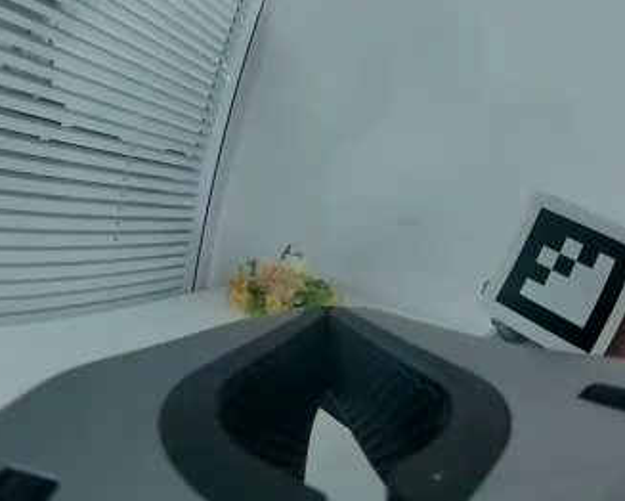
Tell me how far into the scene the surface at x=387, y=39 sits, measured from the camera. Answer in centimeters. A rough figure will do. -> approx. 55 cm
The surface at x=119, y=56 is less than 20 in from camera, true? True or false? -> true
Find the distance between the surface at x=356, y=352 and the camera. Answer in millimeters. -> approx. 97 mm
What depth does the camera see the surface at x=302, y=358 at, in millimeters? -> approx. 102 mm
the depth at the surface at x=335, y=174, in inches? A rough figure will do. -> approx. 27 in
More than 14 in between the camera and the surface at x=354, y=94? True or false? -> true
